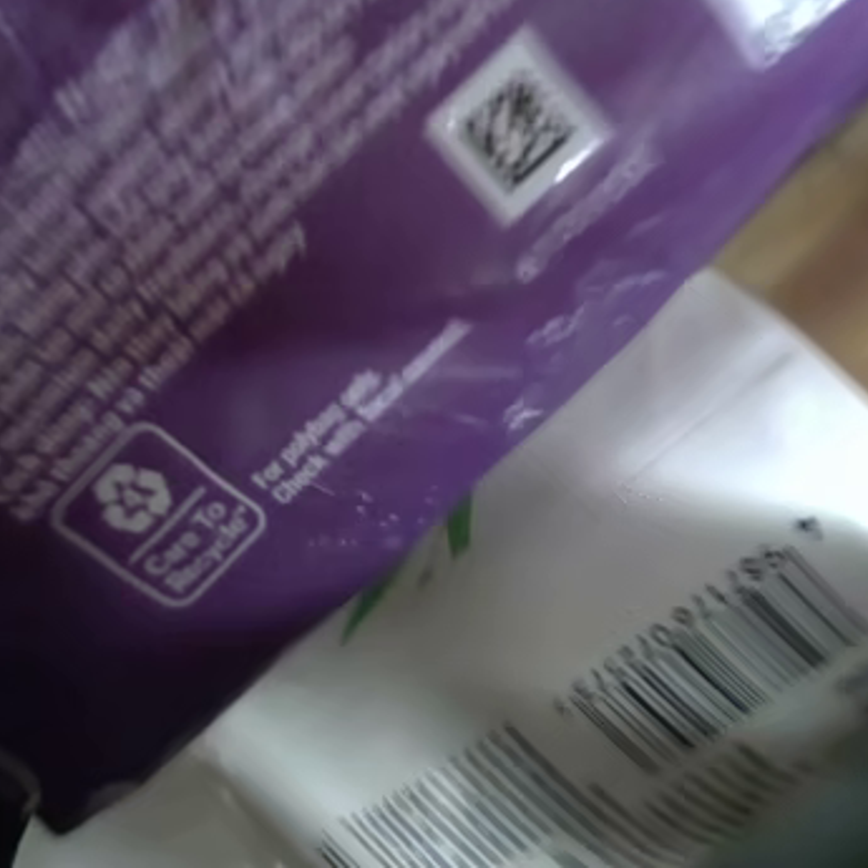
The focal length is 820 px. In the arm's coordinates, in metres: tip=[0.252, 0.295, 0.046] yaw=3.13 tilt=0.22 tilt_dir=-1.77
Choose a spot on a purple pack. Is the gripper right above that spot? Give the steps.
Purple pack: pixel (149, 252)
Where the gripper would land: (438, 707)
Gap right in the image ≈ -0.019 m
Gap up in the image ≈ 0.054 m
Image right, in the arm's axes = (cos(yaw), sin(yaw)) = (cos(3.13), sin(3.13)) = (-1.000, 0.012)
Image up, in the arm's axes = (-sin(yaw), cos(yaw)) = (-0.012, -1.000)
Move = gap right × image right + gap up × image up = -0.019 × (-1.000, 0.012) + 0.054 × (-0.012, -1.000) = (0.018, -0.054) m
Target = tip + move = (0.252, 0.295) + (0.018, -0.054) = (0.270, 0.241) m
Length of the move = √(0.018² + (-0.054)²) = 0.057 m
Lined up (within 0.02 m)? 0.057 ≥ 0.02, so no
